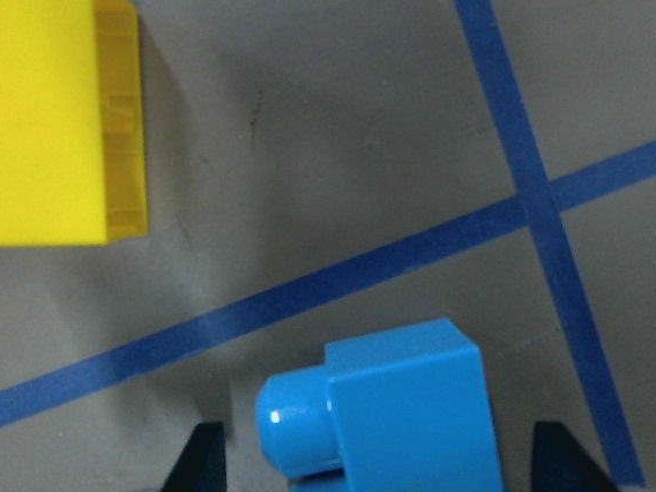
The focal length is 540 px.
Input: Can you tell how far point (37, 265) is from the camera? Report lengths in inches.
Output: Approximately 6.0in.
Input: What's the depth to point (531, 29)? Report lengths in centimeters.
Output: Depth: 15.1cm.
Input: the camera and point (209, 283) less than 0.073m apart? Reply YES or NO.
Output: NO.
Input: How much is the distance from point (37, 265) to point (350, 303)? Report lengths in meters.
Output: ~0.089m
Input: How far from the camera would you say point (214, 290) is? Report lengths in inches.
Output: Somewhere near 6.1in.
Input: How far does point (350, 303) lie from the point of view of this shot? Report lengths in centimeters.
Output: Somewhere near 15.7cm.
